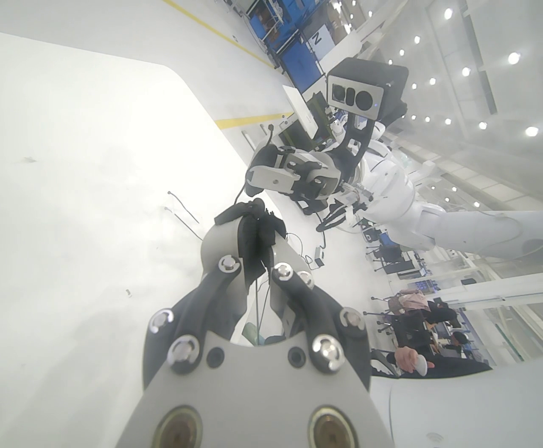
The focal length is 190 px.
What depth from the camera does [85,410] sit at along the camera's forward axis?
196 millimetres

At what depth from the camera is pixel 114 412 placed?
210 millimetres

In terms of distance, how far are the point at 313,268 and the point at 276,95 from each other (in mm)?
3994

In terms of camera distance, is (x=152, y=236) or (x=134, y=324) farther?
(x=152, y=236)

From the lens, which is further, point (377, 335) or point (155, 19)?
point (377, 335)

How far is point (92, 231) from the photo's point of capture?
0.261 m

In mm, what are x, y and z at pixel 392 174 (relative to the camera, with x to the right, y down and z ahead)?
(207, -76, 298)

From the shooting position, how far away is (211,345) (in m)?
0.061

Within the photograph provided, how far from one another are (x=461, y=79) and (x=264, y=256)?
6.942m

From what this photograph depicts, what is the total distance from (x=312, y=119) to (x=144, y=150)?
262.5 cm

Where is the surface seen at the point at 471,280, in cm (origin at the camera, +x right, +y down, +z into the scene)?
(493.7, 135.0, 443.3)

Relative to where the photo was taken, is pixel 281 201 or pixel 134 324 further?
pixel 281 201

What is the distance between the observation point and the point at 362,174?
0.271 meters

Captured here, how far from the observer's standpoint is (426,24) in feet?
14.466

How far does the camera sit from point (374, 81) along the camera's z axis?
0.161 m

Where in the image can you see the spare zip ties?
[189,213]

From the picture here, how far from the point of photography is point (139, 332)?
0.837 feet

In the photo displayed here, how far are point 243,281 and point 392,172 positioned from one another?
0.315 m
